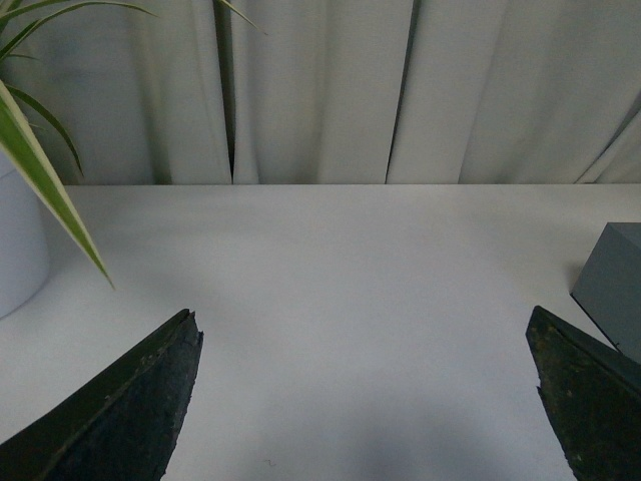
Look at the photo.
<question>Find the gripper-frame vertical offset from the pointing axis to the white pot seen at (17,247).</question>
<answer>down: 9.3 centimetres</answer>
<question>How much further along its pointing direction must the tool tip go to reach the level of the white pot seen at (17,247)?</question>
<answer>19.6 centimetres</answer>
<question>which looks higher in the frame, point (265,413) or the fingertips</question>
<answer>the fingertips</answer>
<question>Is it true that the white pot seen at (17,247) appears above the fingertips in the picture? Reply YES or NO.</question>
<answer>YES</answer>
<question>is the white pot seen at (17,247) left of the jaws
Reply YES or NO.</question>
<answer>YES</answer>
